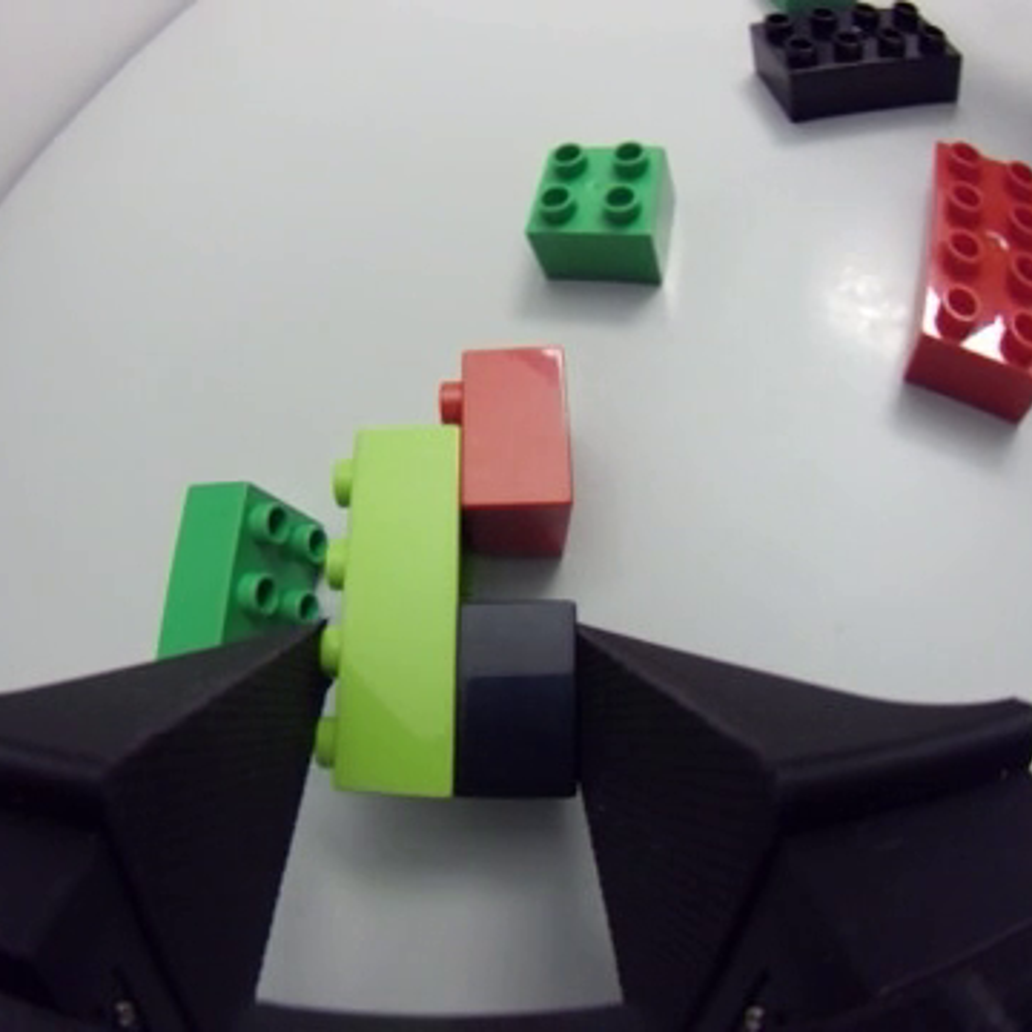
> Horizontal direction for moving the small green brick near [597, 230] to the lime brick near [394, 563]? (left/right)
left
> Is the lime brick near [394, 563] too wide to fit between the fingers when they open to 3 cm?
nope
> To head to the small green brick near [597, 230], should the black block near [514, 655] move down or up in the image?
up
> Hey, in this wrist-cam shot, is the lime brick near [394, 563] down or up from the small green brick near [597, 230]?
down
